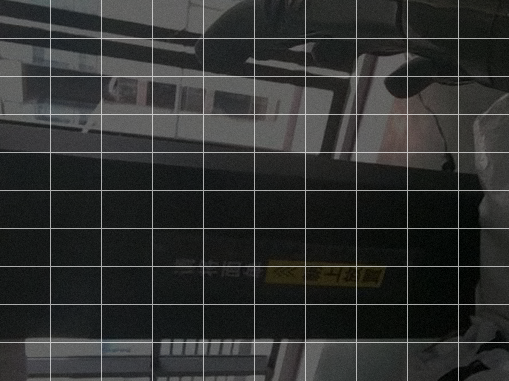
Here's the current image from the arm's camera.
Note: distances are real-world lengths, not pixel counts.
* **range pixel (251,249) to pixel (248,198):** 3.9 cm
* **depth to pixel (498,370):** 25.3 cm
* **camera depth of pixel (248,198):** 33.0 cm
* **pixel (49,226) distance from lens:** 32.2 cm
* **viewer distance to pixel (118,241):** 33.0 cm
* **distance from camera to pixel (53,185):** 31.4 cm
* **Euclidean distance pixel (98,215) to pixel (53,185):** 3.1 cm
